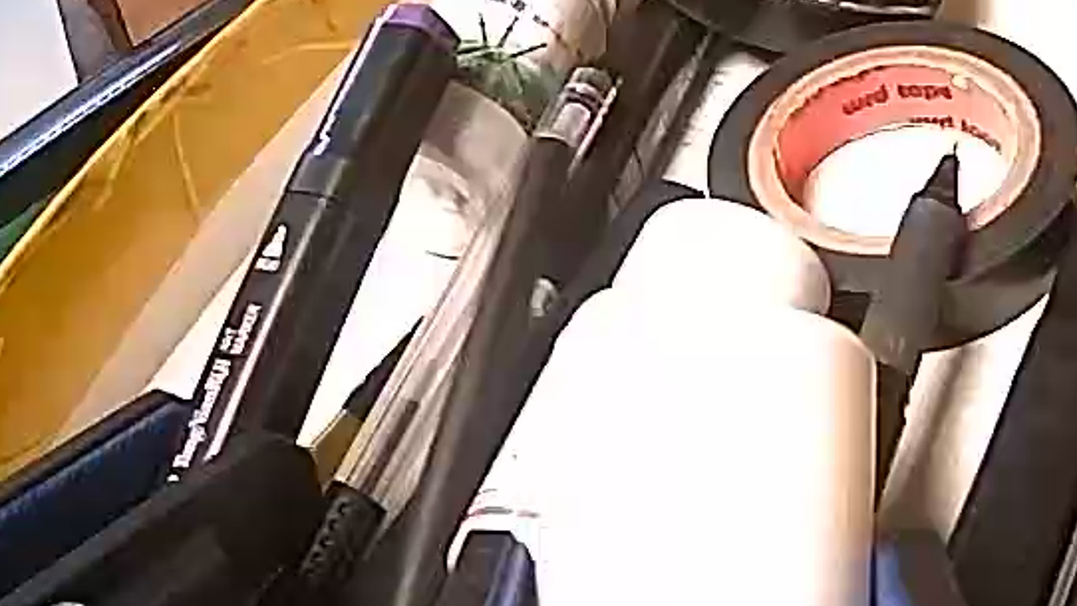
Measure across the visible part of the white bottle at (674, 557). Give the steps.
Real size ≈ 3.2 cm
Endpoints: (535, 555), (869, 561)
Size in the image = √((869 − 535)² + (561 − 555)²) = 334 px
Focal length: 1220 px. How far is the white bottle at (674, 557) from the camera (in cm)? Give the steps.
Distance = focal length × real size / size in the image = 1220 × 3.2 / 334 = 11.7 cm
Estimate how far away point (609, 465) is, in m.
0.116
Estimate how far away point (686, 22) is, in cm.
22.8
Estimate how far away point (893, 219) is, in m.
0.195
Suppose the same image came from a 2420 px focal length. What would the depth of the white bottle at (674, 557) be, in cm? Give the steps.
Distance = focal length × real size / size in the image = 2420 × 3.2 / 334 = 23.2 cm
